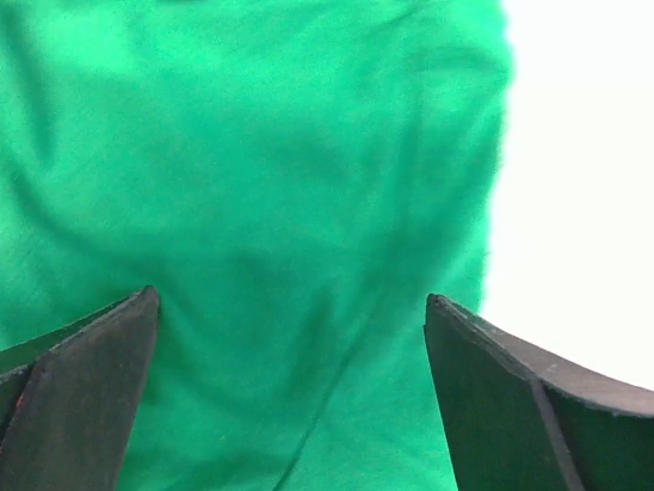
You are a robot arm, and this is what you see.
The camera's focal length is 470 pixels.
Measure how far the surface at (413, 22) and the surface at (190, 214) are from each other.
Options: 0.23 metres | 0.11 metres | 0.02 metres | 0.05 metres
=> 0.11 metres
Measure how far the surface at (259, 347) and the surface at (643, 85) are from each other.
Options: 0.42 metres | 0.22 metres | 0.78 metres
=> 0.22 metres
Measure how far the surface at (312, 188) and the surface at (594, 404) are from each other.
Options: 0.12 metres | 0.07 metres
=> 0.12 metres
